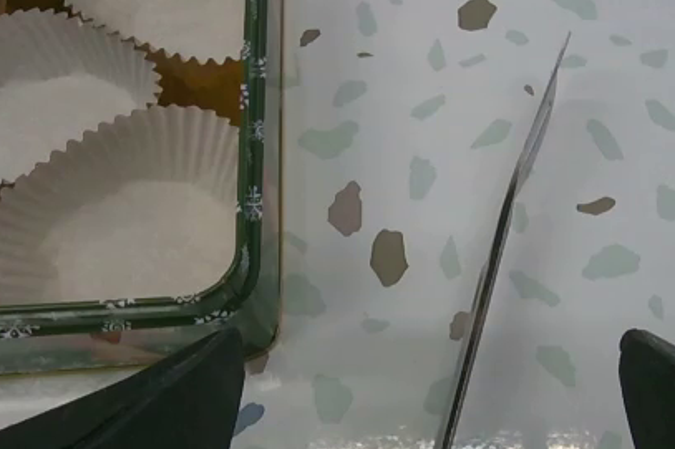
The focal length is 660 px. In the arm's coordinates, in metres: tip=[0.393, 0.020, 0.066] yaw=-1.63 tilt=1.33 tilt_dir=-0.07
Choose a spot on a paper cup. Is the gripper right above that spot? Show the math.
Paper cup: pixel (33, 80)
Where the gripper would land: (427, 407)
Error right in the picture ≈ -0.131 m
Error up in the picture ≈ 0.100 m
Picture right, in the arm's axes = (cos(yaw), sin(yaw)) = (cos(-1.63), sin(-1.63)) = (-0.059, -0.998)
Picture up, in the arm's axes = (-sin(yaw), cos(yaw)) = (0.998, -0.059)
Move = error right · picture right + error up · picture up = -0.131 · (-0.059, -0.998) + 0.100 · (0.998, -0.059) = (0.108, 0.125) m
Target = tip + move = (0.393, 0.020) + (0.108, 0.125) = (0.501, 0.145) m
Length of the move = √(0.108² + 0.125²) = 0.165 m
Lined up (within 0.02 m)? 0.165 ≥ 0.02, so no
